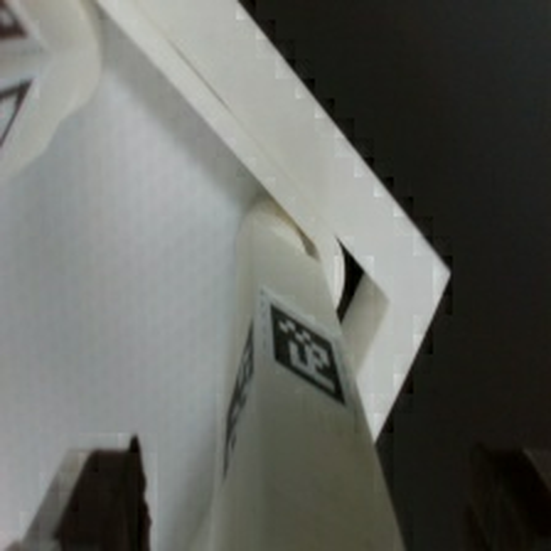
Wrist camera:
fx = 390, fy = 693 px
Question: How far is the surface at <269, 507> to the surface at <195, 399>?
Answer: My estimate is 14.0 cm.

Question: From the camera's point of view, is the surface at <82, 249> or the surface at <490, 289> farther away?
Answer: The surface at <490, 289> is the farther one.

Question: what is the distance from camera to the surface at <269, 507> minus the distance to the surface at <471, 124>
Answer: I'd say -12.6 cm.

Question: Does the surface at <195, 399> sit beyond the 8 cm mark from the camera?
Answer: Yes

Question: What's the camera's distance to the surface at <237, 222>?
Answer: 18.5 cm, roughly.

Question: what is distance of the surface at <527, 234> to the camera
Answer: It's about 20.8 cm away.

